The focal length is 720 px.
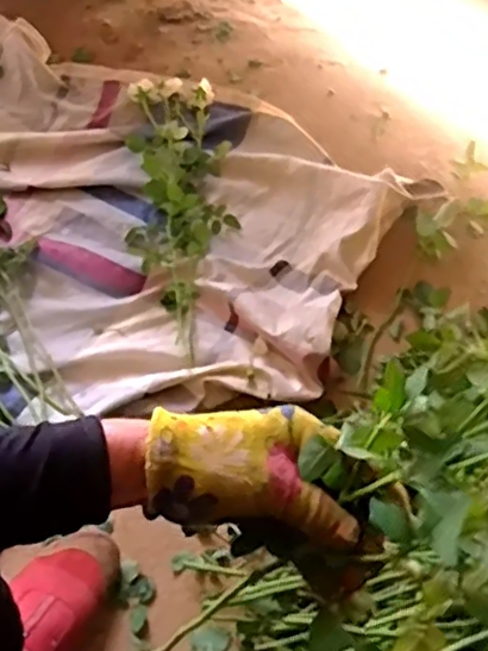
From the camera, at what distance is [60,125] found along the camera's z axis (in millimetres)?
1053

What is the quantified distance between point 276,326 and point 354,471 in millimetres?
464

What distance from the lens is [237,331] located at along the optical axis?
36.27 inches

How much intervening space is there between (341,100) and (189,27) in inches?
12.27

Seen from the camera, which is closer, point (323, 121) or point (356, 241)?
point (356, 241)

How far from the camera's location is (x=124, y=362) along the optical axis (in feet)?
2.880

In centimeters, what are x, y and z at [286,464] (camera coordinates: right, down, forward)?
(2.3, 7.5, 41.0)

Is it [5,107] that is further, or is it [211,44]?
[211,44]

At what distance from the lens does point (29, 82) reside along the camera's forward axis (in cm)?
106.6

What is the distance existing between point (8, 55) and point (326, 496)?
36.97 inches

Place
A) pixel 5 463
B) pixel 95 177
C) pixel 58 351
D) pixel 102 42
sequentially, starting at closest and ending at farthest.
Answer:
pixel 5 463 → pixel 58 351 → pixel 95 177 → pixel 102 42

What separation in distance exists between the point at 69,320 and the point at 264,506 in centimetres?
56.7

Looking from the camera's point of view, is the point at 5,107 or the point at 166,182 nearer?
the point at 166,182

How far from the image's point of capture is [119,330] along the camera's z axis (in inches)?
35.79

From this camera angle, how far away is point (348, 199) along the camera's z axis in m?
0.918

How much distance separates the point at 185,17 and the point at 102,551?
888 mm

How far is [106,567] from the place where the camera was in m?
0.743

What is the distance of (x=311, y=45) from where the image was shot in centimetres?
118.1

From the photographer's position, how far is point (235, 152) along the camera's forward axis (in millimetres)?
1012

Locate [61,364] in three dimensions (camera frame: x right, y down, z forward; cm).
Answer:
(-21.9, 4.7, 86.6)

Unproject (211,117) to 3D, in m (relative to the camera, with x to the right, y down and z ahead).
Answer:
(-0.049, -0.318, 1.078)

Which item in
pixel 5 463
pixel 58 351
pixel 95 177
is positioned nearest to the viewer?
pixel 5 463
